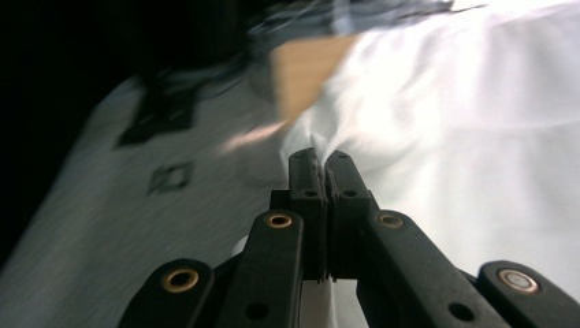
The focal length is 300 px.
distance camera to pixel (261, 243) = 0.07 metres
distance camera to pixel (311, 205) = 0.08 metres
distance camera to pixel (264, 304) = 0.05 metres
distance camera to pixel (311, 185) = 0.09 metres
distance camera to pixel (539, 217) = 0.26 metres
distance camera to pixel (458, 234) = 0.26 metres
